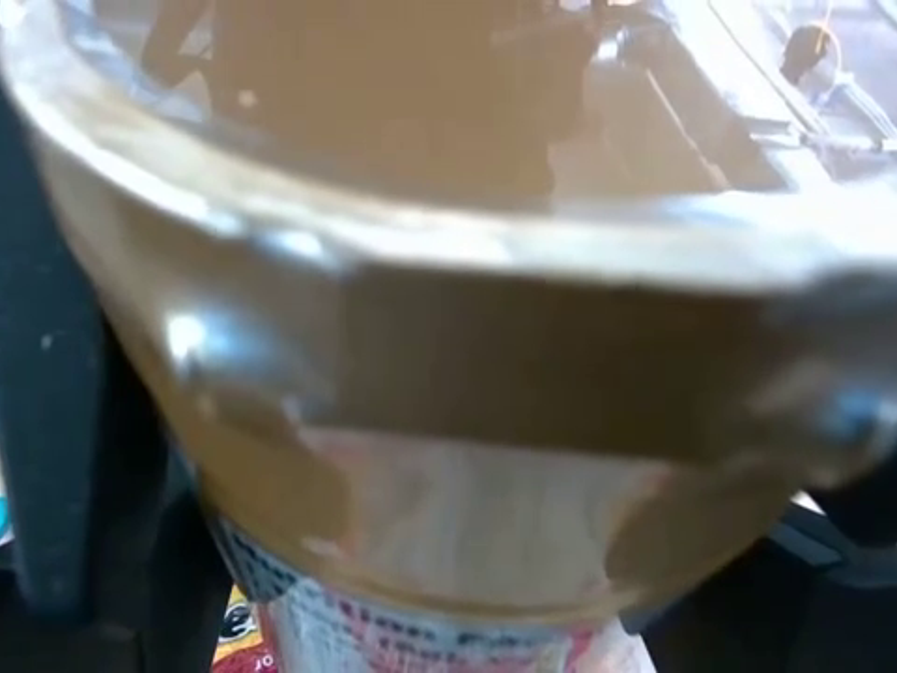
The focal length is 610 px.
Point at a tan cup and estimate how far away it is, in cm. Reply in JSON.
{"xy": [509, 404], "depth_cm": 4.0}
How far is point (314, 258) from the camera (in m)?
0.039
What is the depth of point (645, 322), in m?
0.039
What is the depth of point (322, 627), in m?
0.063
